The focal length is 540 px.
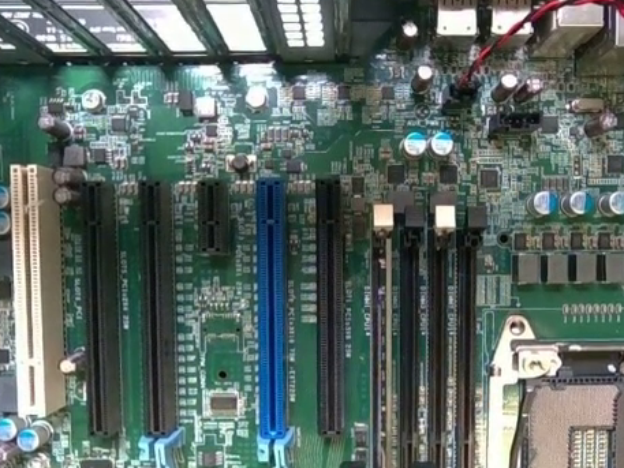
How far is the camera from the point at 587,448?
18.4 cm

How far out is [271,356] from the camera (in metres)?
0.187

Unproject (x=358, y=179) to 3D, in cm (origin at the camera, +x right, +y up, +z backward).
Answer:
(1.7, 1.9, -19.5)

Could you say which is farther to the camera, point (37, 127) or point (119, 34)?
point (37, 127)

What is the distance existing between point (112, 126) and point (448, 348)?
0.145m

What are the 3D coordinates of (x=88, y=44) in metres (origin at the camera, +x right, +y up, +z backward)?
(-0.074, 0.063, -0.188)

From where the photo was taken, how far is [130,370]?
0.197m

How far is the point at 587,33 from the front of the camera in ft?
0.555

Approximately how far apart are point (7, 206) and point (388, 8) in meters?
0.149

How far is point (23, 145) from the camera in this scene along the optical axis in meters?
0.202

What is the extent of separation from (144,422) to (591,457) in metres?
0.165

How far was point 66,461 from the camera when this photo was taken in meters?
0.197

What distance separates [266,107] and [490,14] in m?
0.082

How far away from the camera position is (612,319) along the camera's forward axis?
0.187 meters

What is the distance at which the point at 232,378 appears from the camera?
0.639 feet

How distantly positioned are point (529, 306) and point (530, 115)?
0.221 feet

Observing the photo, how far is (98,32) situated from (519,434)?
0.198 metres

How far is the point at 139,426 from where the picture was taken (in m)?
0.196

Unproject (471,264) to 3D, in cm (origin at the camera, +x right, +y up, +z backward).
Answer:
(5.7, -1.1, -18.9)
